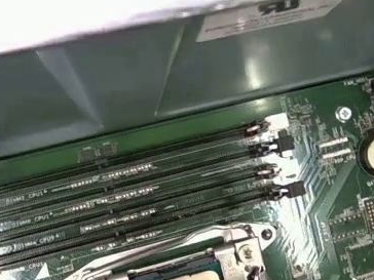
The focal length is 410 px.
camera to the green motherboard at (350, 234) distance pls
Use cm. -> It's roughly 19.7 centimetres from the lens.
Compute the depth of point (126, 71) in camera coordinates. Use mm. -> Approximately 101 millimetres.
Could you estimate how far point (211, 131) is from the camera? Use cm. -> 19.1 centimetres from the camera.
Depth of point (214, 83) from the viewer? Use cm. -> Maybe 13.8 centimetres.
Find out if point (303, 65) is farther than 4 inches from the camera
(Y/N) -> Y
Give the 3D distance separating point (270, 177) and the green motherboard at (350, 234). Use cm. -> Roughly 5.3 centimetres.
